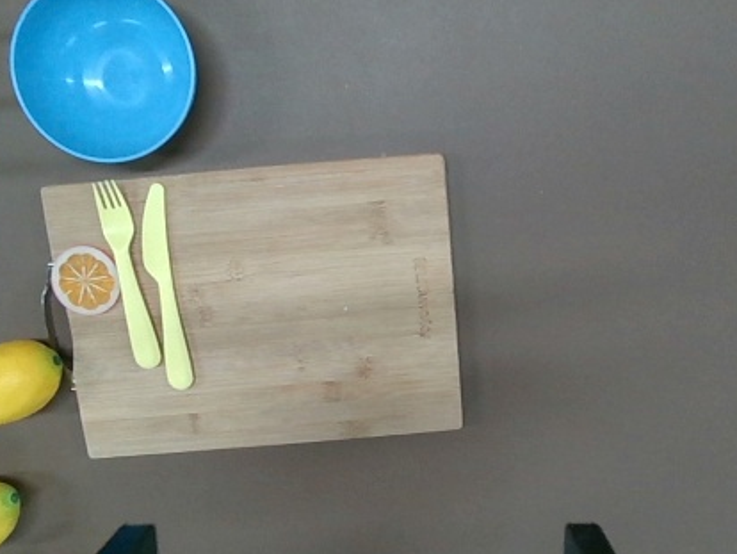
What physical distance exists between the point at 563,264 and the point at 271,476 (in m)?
0.320

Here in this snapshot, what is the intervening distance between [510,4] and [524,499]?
431 mm

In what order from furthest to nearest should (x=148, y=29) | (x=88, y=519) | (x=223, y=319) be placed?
(x=88, y=519) > (x=223, y=319) > (x=148, y=29)

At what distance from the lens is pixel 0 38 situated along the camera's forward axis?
56.5 centimetres

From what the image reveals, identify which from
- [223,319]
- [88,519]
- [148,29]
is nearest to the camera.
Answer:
[148,29]

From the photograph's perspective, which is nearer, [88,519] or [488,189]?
[488,189]

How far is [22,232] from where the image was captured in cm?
59.2

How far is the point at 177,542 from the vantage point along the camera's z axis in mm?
640

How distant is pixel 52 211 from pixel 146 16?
0.175 m

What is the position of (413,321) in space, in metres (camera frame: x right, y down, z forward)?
(0.039, 0.038, 0.584)

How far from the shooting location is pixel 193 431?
0.611m

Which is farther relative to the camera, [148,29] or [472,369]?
[472,369]

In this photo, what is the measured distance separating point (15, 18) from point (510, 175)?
16.46 inches

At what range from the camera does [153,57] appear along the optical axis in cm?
54.9

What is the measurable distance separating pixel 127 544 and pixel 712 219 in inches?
22.16

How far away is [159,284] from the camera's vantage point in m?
0.580

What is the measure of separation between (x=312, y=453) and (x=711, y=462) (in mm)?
364

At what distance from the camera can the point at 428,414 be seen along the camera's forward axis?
59.9 centimetres

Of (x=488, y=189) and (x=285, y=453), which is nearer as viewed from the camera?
(x=488, y=189)

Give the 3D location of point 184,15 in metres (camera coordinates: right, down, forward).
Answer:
(-0.147, -0.209, 0.558)

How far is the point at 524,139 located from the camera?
56.8 centimetres

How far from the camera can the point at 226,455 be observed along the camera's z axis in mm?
623

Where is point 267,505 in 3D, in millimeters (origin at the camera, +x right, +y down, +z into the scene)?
(-91, 207, 630)
